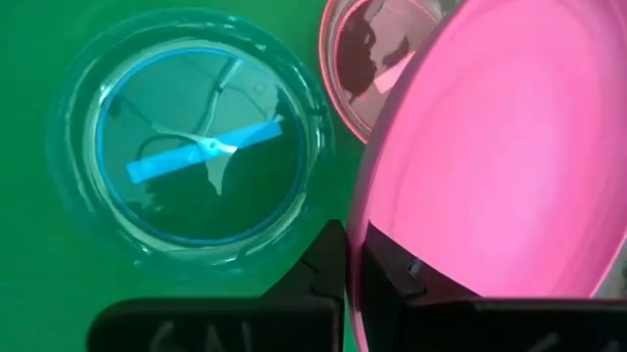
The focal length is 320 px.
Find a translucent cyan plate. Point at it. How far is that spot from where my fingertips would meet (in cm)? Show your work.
Where the fingertips would meet: at (345, 232), depth ≈ 10.9 cm
Translucent cyan plate: at (192, 148), depth ≈ 19.1 cm
Forward = object depth - fingertip depth = 19.1 - 10.9 = 8.2 cm
Right of the fingertips ≈ -8.4 cm
Down from the fingertips ≈ -3.7 cm
Total distance = sqrt(forward^2 + right^2 + down^2) = sqrt(8.2^2 + (-8.4)^2 + (-3.7)^2) = 12.3 cm
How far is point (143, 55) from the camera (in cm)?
18.1
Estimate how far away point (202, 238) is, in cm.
19.1
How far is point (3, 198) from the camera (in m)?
0.153
